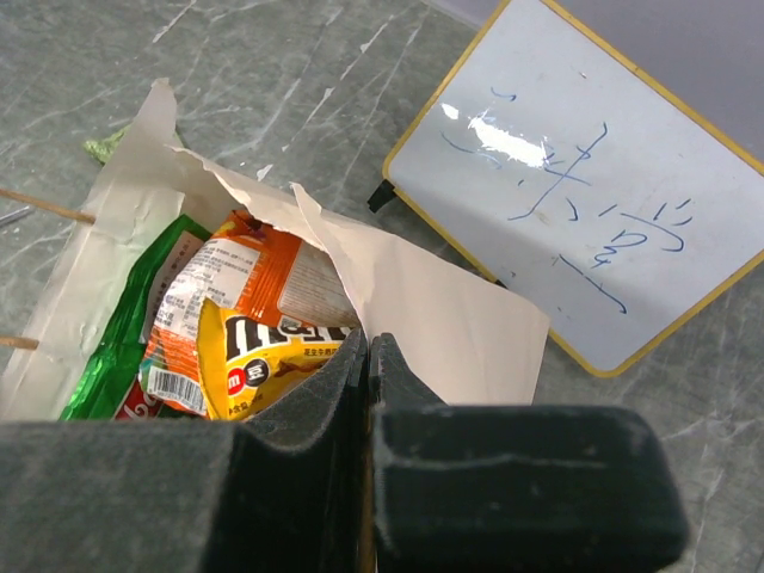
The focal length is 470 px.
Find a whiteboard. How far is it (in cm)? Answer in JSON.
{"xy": [590, 197], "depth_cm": 40.3}
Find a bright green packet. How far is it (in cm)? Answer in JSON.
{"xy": [108, 393], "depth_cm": 25.7}
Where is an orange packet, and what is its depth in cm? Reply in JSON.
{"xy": [256, 269], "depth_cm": 26.2}
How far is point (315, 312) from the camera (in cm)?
26.4
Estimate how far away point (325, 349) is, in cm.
21.9
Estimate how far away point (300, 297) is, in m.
0.264
